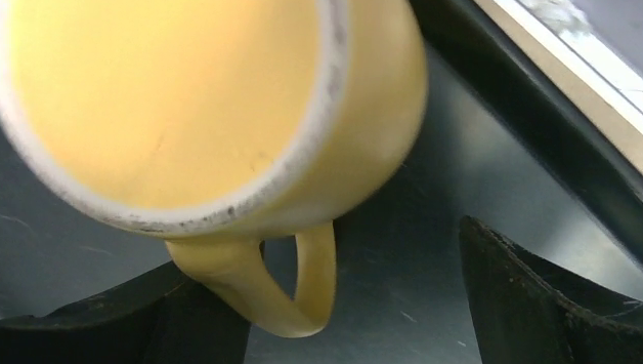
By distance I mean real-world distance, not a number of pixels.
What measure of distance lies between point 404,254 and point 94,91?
122mm

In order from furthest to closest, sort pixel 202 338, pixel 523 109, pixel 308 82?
1. pixel 523 109
2. pixel 202 338
3. pixel 308 82

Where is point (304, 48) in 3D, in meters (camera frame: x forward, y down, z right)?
(0.065, -0.019, -0.002)

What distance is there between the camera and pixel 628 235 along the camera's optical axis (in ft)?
0.473

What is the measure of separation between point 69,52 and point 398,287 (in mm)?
132

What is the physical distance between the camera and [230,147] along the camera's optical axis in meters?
0.068

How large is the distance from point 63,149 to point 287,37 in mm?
42

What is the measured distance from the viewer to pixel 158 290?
0.287 ft

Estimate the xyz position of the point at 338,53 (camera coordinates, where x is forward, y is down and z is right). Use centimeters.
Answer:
(6.7, -1.9, 0.3)

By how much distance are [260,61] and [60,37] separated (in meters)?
0.035

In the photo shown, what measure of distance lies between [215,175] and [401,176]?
0.104m

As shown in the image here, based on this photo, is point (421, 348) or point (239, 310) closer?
point (239, 310)

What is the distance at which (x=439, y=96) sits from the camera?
0.156 m

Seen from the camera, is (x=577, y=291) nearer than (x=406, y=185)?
Yes

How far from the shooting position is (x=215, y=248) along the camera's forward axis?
3.47 inches

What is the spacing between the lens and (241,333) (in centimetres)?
12.0

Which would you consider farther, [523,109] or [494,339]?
[523,109]

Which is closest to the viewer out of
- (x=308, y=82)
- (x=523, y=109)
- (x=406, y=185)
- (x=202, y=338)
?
(x=308, y=82)

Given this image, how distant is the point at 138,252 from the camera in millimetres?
190

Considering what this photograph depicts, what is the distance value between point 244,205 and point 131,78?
2.7 cm

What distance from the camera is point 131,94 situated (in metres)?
0.073

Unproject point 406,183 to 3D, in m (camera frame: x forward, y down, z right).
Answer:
(0.163, 0.000, 0.032)

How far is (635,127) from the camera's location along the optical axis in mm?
144
